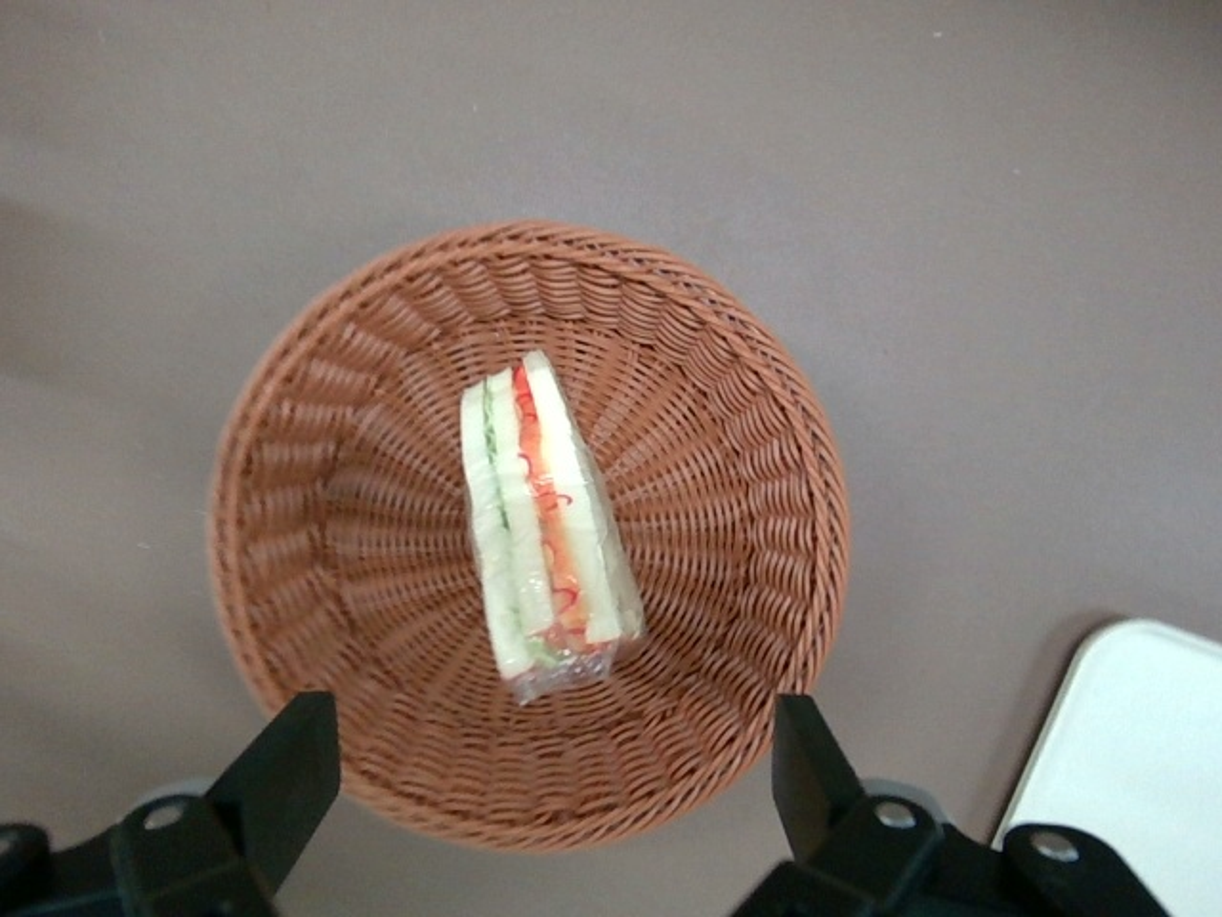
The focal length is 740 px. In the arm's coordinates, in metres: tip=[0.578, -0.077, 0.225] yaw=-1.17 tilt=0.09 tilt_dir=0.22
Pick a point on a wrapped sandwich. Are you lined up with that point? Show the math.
Wrapped sandwich: at (541, 530)
Spot straight below the gripper: (577, 584)
Error right in the picture: about -0.014 m
Error up in the picture: about 0.019 m
Picture right, in the arm's axes = (cos(yaw), sin(yaw)) = (cos(-1.17), sin(-1.17)) = (0.390, -0.921)
Picture up, in the arm's axes = (-sin(yaw), cos(yaw)) = (0.921, 0.390)
Move = error right * picture right + error up * picture up = -0.014 * (0.390, -0.921) + 0.019 * (0.921, 0.390) = (0.012, 0.020) m
Target = tip + move = (0.578, -0.077) + (0.012, 0.020) = (0.590, -0.057) m
Distance to move = sqrt(0.012^2 + 0.020^2) = 0.023 m
Lined up (within 0.02 m)? 0.023 >= 0.02, so no
